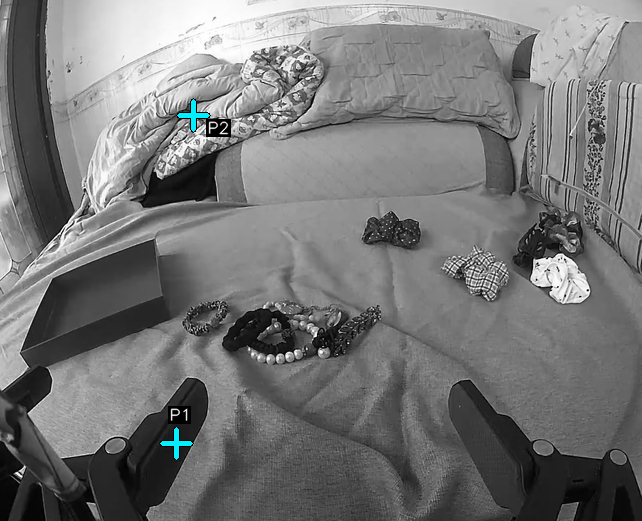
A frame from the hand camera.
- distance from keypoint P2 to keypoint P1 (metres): 0.938
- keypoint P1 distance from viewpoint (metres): 0.073
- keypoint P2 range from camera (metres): 0.794
